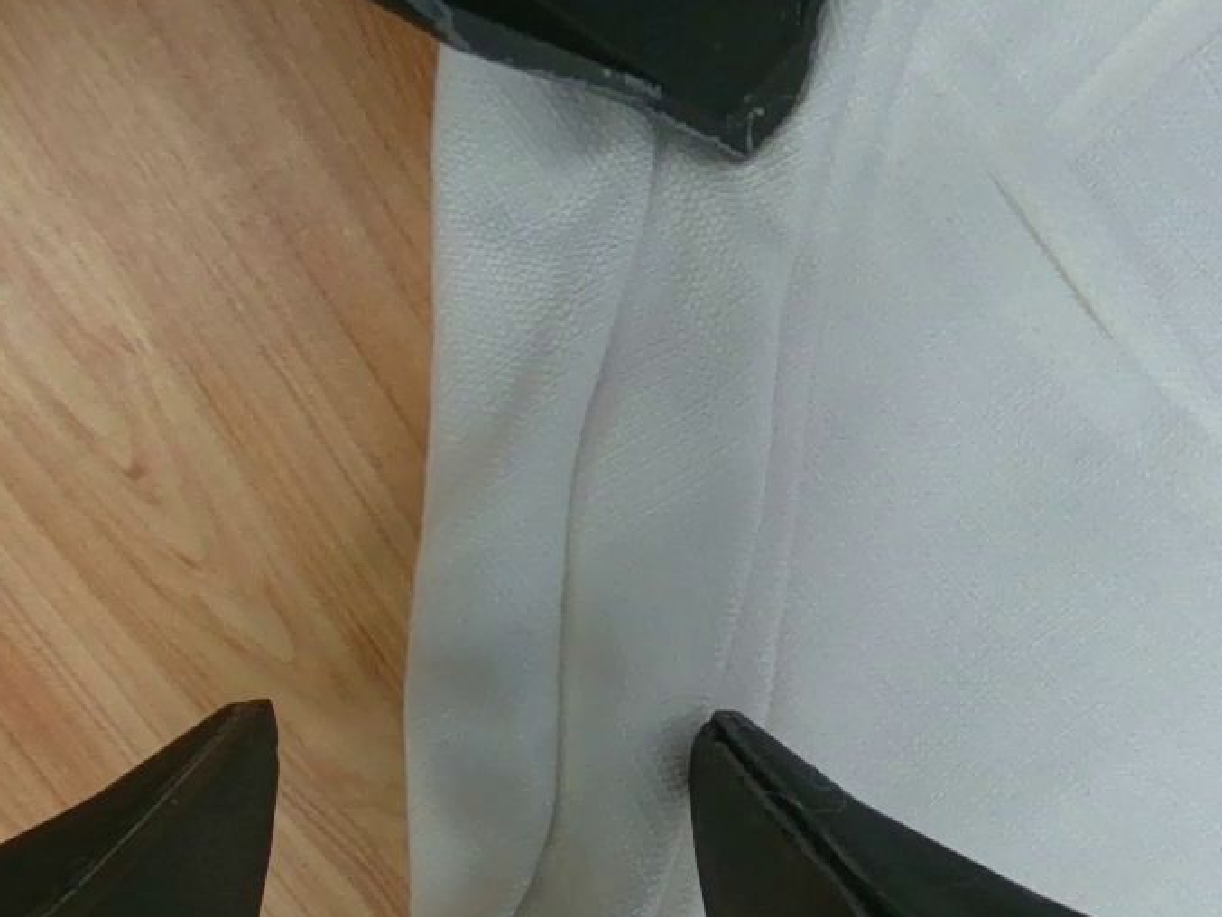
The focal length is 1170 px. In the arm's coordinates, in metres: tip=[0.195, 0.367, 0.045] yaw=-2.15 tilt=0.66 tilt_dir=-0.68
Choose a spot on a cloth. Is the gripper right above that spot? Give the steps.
Cloth: pixel (1047, 434)
Where the gripper would land: (473, 704)
Gap right in the image ≈ 0.088 m
Gap up in the image ≈ 0.034 m
Image right, in the arm's axes = (cos(yaw), sin(yaw)) = (cos(-2.15), sin(-2.15)) = (-0.547, -0.837)
Image up, in the arm's axes = (-sin(yaw), cos(yaw)) = (0.837, -0.547)
Move = gap right · image right + gap up · image up = 0.088 · (-0.547, -0.837) + 0.034 · (0.837, -0.547) = (-0.020, -0.092) m
Goal = tip + move = (0.195, 0.367) + (-0.020, -0.092) = (0.175, 0.275) m
Length of the move = √((-0.020)² + (-0.092)²) = 0.094 m
Lined up (within 0.02 m)? 0.094 ≥ 0.02, so no
